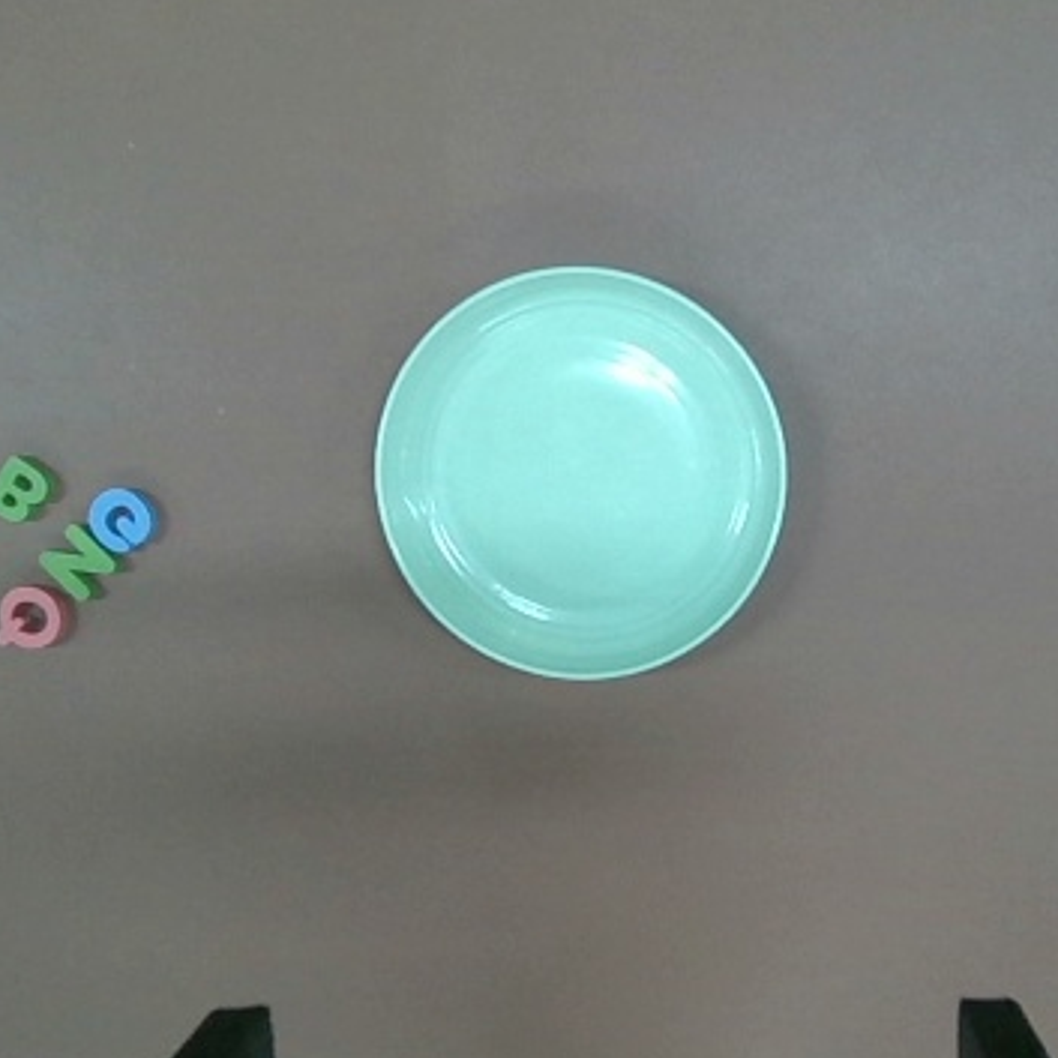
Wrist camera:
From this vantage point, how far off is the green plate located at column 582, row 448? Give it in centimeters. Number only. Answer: 57.8
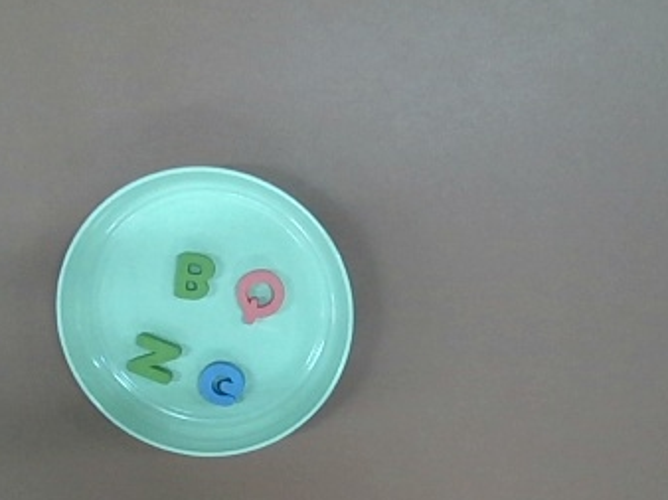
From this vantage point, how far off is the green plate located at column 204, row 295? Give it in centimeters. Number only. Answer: 52.8
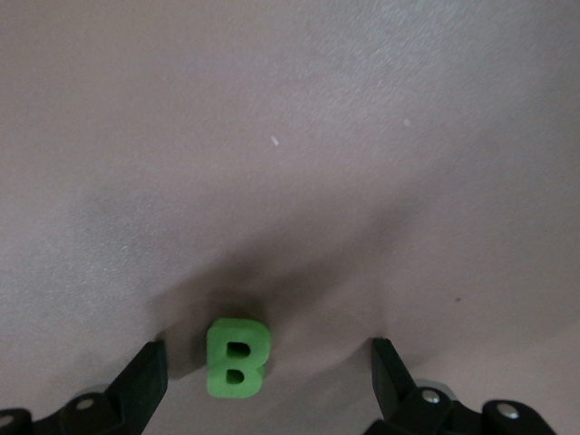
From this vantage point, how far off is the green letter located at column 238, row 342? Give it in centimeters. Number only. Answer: 14.6
